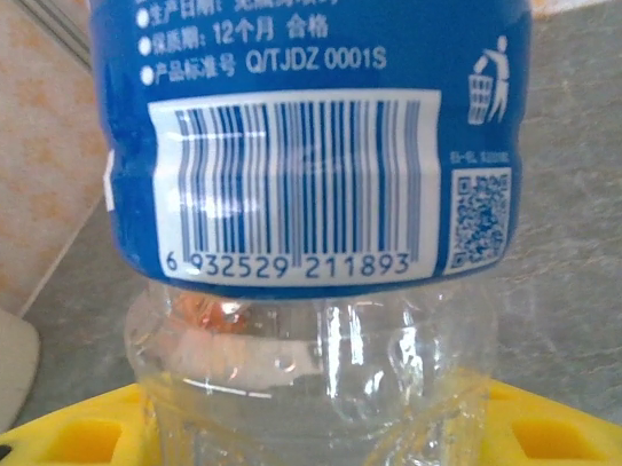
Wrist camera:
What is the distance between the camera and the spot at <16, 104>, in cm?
72 cm
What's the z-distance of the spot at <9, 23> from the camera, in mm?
710 mm
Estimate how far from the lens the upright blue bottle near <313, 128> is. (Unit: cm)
6 cm
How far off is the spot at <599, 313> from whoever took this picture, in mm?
278 mm
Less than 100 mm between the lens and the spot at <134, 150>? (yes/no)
yes
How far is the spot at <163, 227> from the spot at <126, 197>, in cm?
1 cm
